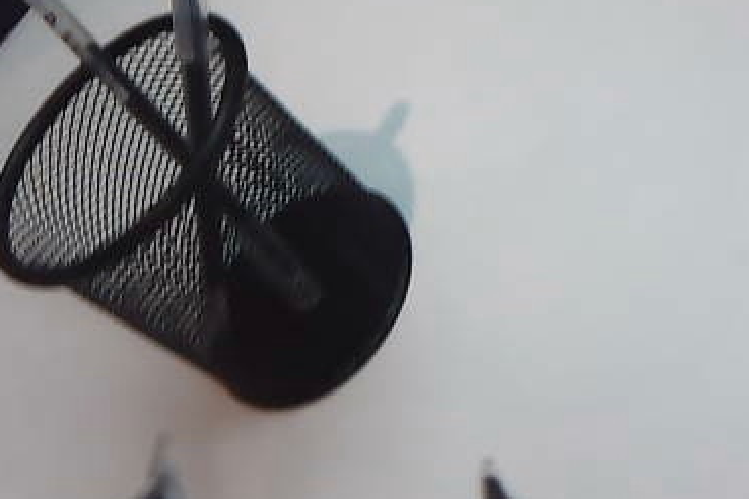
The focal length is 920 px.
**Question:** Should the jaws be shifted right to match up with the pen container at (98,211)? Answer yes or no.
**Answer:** No.

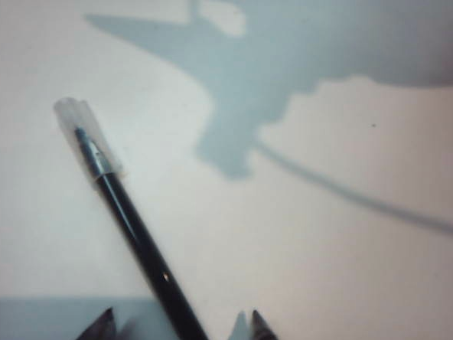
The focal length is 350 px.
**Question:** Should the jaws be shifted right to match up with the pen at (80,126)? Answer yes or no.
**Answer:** No.

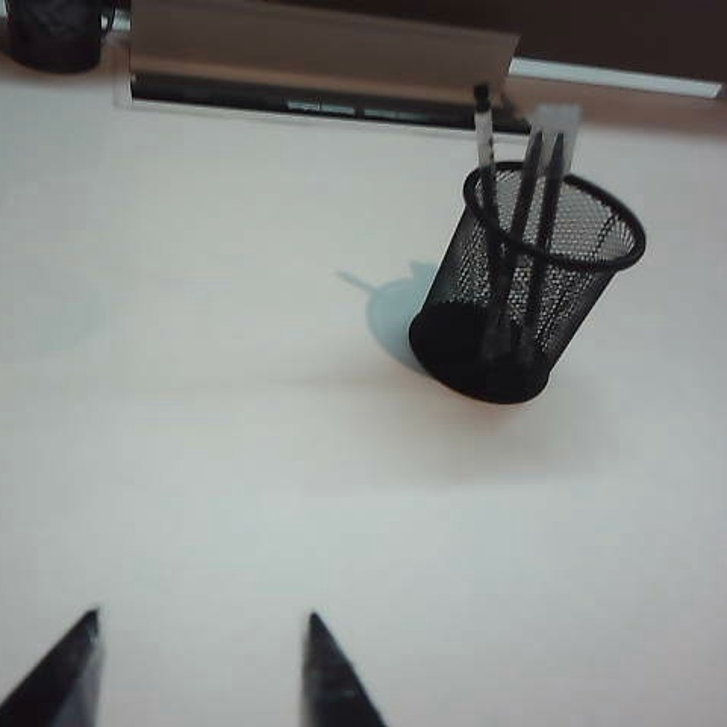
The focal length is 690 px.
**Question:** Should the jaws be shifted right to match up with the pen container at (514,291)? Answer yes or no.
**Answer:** Yes.

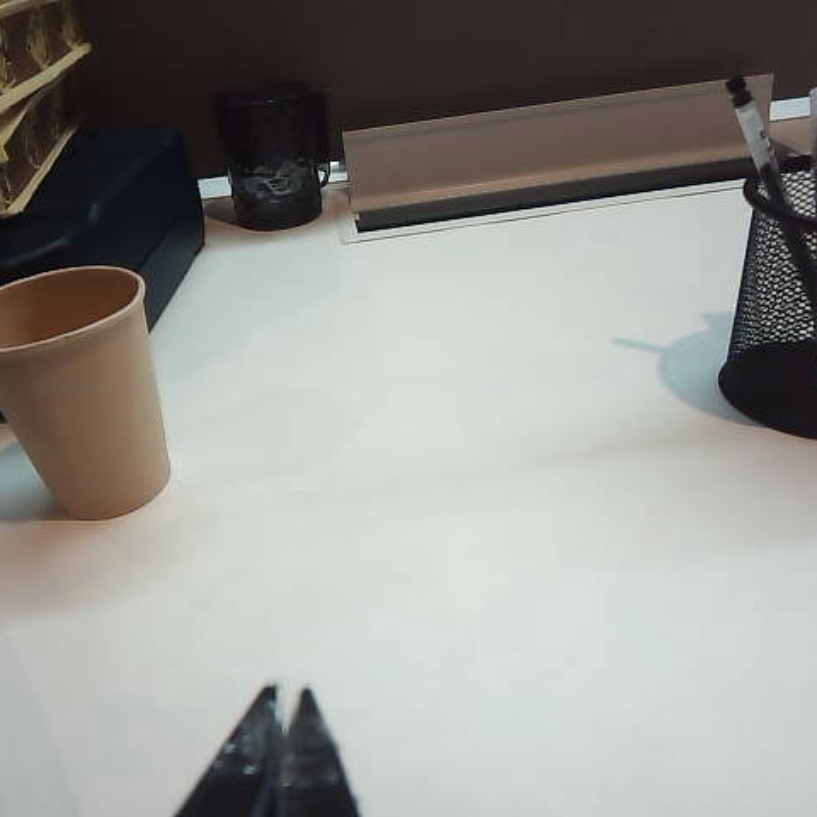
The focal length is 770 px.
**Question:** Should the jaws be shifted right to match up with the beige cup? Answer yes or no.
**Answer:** No.

